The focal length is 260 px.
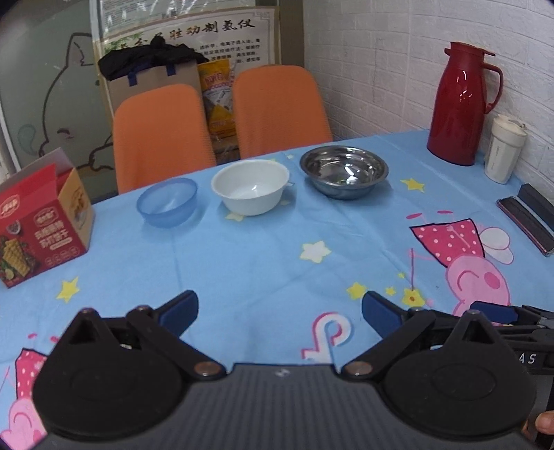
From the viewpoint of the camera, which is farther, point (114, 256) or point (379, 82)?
point (379, 82)

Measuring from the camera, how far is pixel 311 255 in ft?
1.024

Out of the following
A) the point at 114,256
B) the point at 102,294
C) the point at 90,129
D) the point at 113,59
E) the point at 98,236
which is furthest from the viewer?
the point at 90,129

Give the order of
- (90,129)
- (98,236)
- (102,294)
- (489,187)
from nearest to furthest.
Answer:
1. (102,294)
2. (98,236)
3. (489,187)
4. (90,129)

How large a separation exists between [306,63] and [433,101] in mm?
851

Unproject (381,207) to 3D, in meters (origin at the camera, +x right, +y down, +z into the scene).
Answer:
(0.149, -0.036, 0.379)

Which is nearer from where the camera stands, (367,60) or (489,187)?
(489,187)

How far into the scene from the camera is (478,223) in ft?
1.110

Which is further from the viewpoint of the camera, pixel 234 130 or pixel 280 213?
pixel 234 130

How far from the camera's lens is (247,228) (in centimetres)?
35.6

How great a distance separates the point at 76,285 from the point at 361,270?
39.3 centimetres

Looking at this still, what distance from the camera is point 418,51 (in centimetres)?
55.6

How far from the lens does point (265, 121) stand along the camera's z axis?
2.916 feet

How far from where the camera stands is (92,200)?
1.240 meters

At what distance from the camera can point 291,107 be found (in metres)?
0.904

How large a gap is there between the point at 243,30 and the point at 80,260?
1.260m

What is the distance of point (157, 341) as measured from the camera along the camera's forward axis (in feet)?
0.228

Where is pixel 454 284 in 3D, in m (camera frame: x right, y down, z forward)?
(0.205, 0.065, 0.259)

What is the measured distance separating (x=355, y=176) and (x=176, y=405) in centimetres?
42.7

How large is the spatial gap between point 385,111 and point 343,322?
0.827 metres

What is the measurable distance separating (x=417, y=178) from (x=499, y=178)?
0.763ft

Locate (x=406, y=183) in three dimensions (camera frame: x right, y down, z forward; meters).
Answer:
(0.220, -0.085, 0.428)

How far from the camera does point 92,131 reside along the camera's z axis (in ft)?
3.373
